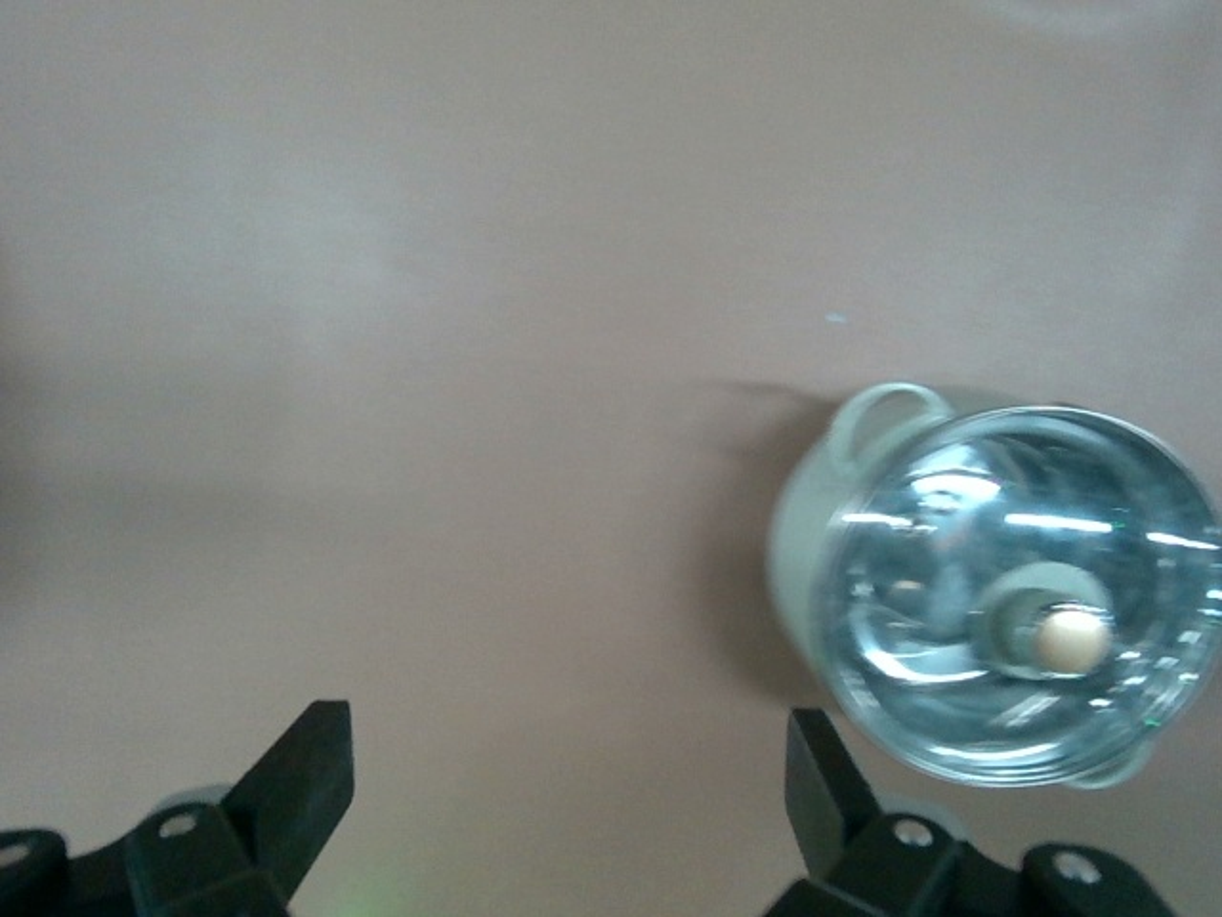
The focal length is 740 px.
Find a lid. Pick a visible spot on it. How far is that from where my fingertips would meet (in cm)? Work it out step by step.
Where the fingertips would meet: pixel (570, 746), depth: about 16.4 cm
Lid: pixel (1020, 583), depth: about 41.6 cm
Forward = object depth - fingertip depth = 41.6 - 16.4 = 25.2 cm
Right of the fingertips: about 23.9 cm
Down from the fingertips: about 0.4 cm
Straight-line distance = sqrt(forward^2 + right^2 + down^2) = sqrt(25.2^2 + 23.9^2 + 0.4^2) = 34.7 cm
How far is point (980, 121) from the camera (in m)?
0.525
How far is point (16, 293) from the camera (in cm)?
54.9
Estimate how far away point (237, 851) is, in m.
0.098
